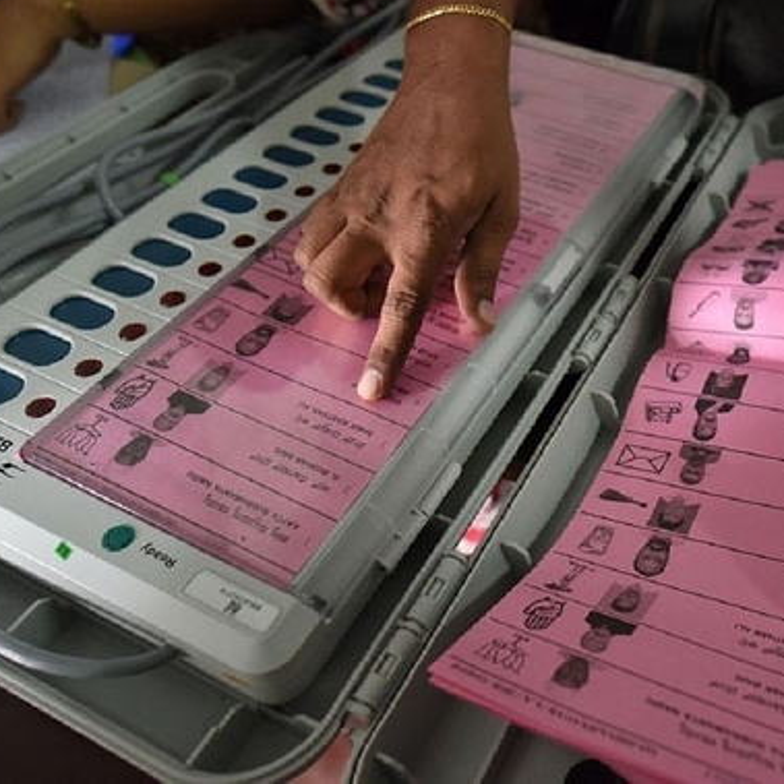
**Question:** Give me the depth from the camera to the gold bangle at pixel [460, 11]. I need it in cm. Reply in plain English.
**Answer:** 82.6cm, roughly.

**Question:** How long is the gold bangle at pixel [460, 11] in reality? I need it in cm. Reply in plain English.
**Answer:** Roughly 6.0cm.

